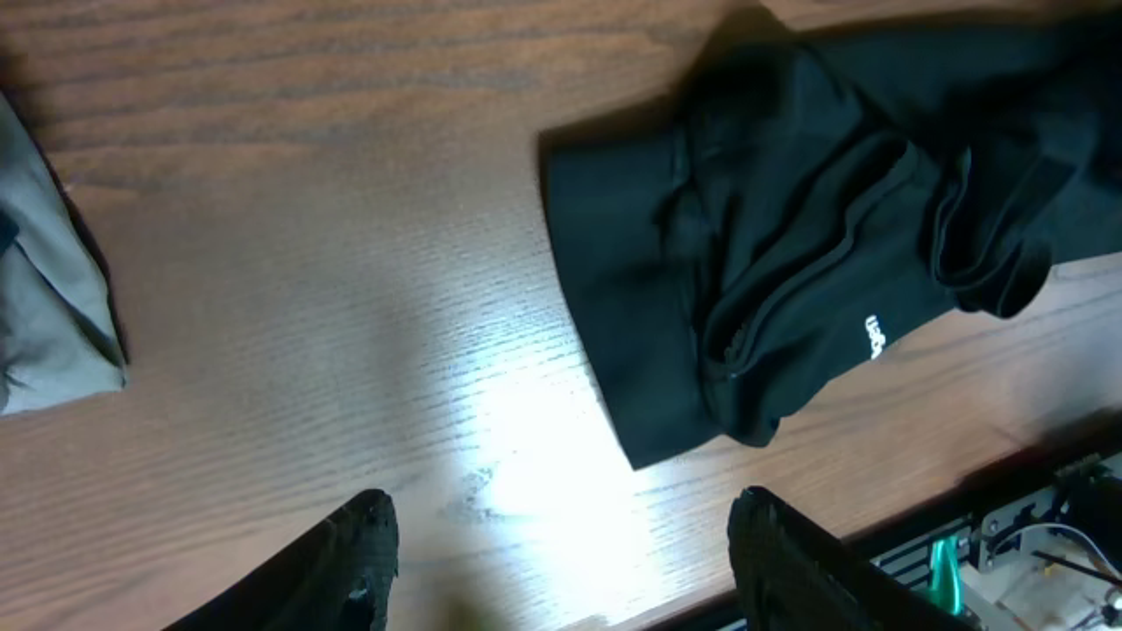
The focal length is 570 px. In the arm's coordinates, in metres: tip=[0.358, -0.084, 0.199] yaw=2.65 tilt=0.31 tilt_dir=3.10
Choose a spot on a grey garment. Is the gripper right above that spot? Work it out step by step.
Grey garment: at (60, 347)
Where the gripper would land: (445, 254)
Gap right in the picture ≈ -0.159 m
Gap up in the picture ≈ -0.026 m
Picture right, in the arm's axes = (cos(yaw), sin(yaw)) = (cos(2.65), sin(2.65)) = (-0.882, 0.472)
Picture up, in the arm's axes = (-sin(yaw), cos(yaw)) = (-0.472, -0.882)
Move = gap right × picture right + gap up × picture up = -0.159 × (-0.882, 0.472) + (-0.026) × (-0.472, -0.882) = (0.153, -0.052) m
Goal = tip + move = (0.358, -0.084) + (0.153, -0.052) = (0.511, -0.136) m
Distance to move = √(0.153² + (-0.052)²) = 0.162 m
Lined up (within 0.02 m)? 0.162 ≥ 0.02, so no
